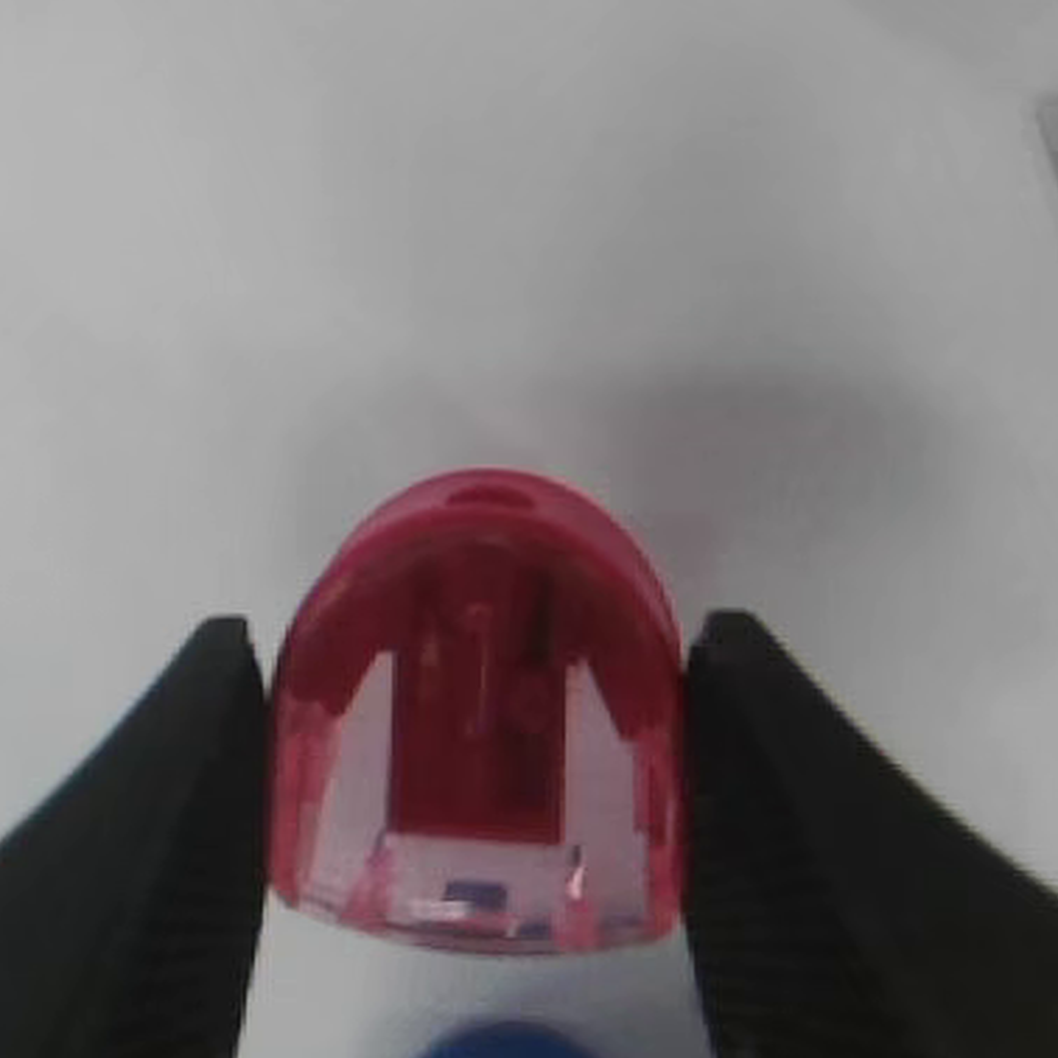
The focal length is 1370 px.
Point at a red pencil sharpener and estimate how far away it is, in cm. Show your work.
Location: (480, 673)
Edge pixels: (477, 471), (477, 950)
Size in pixels = 950 − 471 = 479 px
Actual size ≈ 4.1 cm
Distance from the camera = focal length × actual size / size in pixels = 1370 × 4.1 / 479 = 11.7 cm
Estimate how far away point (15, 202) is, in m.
0.15
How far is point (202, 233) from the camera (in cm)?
15.1
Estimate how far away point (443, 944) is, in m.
0.12
